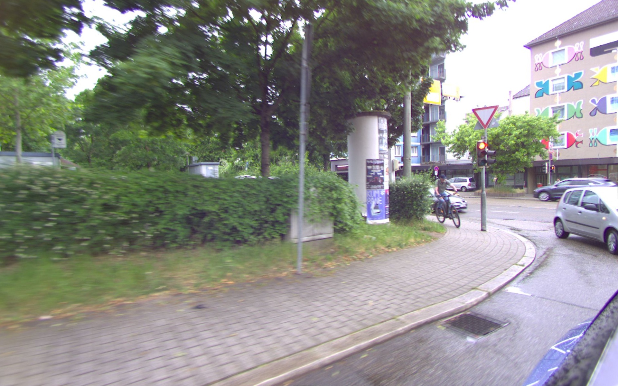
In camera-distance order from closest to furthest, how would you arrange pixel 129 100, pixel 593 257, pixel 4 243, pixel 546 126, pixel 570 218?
pixel 4 243 → pixel 129 100 → pixel 593 257 → pixel 570 218 → pixel 546 126

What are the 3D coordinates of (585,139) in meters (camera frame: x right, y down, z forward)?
(27.42, -4.64, 31.16)

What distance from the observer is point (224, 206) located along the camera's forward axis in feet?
19.3

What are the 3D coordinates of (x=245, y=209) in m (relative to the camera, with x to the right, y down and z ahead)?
(-1.14, 0.37, 6.10)

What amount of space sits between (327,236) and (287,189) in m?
1.45

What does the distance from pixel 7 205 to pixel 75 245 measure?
40.8 inches

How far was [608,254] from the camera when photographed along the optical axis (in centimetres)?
735

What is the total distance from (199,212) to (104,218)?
57.4 inches

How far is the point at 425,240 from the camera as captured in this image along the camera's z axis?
829cm

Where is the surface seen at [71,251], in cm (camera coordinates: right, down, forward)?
(-341, 87, 467)

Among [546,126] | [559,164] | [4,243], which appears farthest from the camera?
[559,164]

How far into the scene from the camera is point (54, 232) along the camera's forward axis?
4.61 meters

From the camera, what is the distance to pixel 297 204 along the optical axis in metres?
6.32

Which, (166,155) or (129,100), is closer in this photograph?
(129,100)

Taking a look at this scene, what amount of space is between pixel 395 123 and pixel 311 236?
773 cm

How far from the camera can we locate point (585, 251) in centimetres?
776

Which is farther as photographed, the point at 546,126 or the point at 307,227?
the point at 546,126

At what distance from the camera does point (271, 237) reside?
674 cm

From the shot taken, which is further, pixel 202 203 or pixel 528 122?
pixel 528 122

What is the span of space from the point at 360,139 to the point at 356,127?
366mm

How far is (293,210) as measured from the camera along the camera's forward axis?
6388 mm

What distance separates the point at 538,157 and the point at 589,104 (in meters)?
8.51

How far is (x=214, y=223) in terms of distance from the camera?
19.8ft
